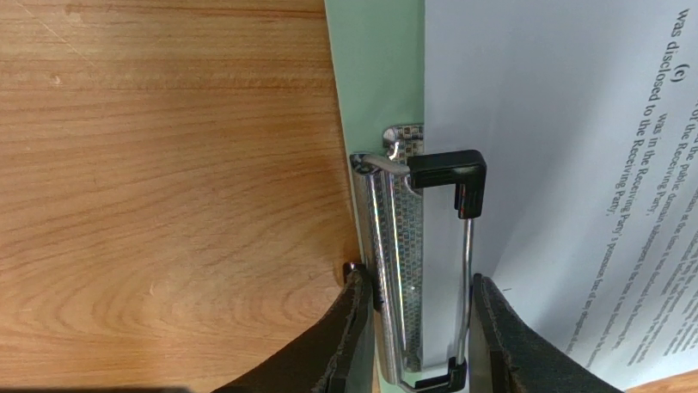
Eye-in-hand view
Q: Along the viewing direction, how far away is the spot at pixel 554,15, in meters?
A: 0.107 meters.
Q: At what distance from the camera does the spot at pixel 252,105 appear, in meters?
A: 0.115 meters.
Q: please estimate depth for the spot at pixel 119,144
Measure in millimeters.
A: 116 millimeters.
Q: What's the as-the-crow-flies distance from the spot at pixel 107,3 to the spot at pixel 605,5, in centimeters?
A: 9.1 centimeters.
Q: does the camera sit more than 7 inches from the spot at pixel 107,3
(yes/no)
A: No.
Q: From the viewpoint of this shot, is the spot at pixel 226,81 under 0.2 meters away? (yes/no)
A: Yes.
